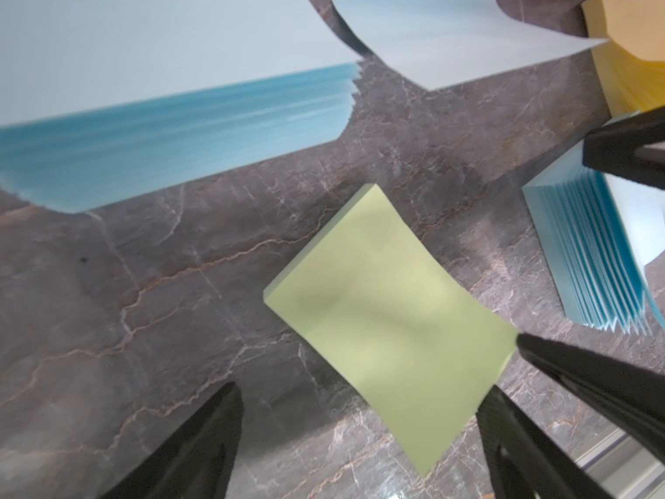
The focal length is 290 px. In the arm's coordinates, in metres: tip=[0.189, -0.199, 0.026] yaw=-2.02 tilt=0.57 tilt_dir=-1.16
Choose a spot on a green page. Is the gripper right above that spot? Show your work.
Green page: pixel (356, 319)
Spot straight below the gripper: (338, 373)
Gap right in the picture: about 0.002 m
Gap up in the picture: about 0.023 m
Picture right, in the arm's axes = (cos(yaw), sin(yaw)) = (cos(-2.02), sin(-2.02)) = (-0.434, -0.901)
Picture up, in the arm's axes = (-sin(yaw), cos(yaw)) = (0.901, -0.434)
Move = gap right * picture right + gap up * picture up = 0.002 * (-0.434, -0.901) + 0.023 * (0.901, -0.434) = (0.020, -0.012) m
New position = tip + move = (0.189, -0.199) + (0.020, -0.012) = (0.209, -0.211) m
Distance to move = sqrt(0.020^2 + (-0.012)^2) = 0.023 m
Lined up (within 0.02 m)? 0.023 >= 0.02, so no
